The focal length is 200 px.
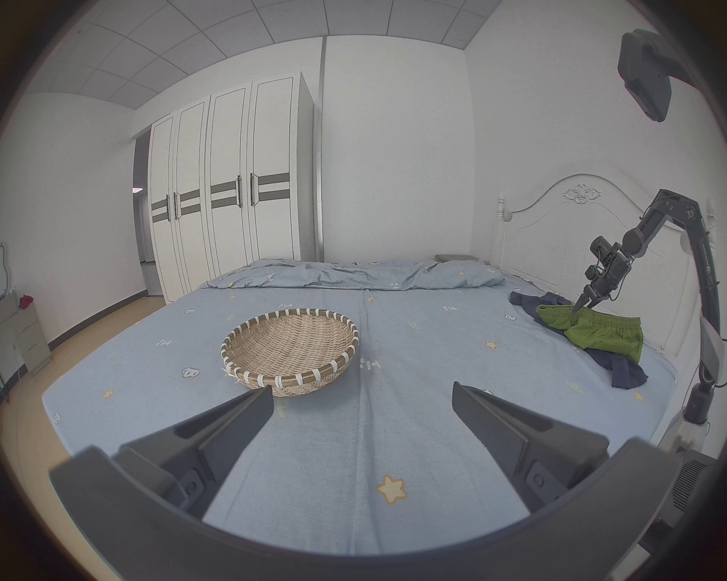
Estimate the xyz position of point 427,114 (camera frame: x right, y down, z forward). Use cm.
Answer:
(62.2, -172.4, 146.3)

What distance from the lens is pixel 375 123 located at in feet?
4.956

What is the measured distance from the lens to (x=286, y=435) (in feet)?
0.781

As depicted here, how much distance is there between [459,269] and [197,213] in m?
1.945

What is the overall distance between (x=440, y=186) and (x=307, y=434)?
6.865 ft

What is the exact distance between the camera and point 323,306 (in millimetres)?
692

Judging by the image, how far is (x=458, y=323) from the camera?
0.578 m

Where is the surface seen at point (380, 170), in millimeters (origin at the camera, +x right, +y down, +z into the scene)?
(162, -1130, 1668)

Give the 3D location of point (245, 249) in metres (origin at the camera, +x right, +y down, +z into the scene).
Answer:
(-0.907, -0.324, 1.354)

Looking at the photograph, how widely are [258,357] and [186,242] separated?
1.673 meters

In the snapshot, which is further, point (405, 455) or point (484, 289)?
point (484, 289)

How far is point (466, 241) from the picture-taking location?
1.879 metres

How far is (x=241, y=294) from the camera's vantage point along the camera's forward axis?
0.813 m

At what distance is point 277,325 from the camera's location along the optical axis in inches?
19.07

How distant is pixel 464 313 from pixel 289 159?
4.652ft

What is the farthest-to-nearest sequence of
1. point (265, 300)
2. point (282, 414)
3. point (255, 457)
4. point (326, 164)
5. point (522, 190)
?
point (326, 164)
point (522, 190)
point (265, 300)
point (282, 414)
point (255, 457)

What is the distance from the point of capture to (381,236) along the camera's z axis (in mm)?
1859

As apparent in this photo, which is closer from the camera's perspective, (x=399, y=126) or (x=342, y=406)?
(x=342, y=406)

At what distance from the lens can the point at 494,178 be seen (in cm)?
133.9

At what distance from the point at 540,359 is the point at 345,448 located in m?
0.492

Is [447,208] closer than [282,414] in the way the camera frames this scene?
No

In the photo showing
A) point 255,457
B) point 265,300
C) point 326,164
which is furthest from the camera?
point 326,164

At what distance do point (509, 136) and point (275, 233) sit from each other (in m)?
1.923
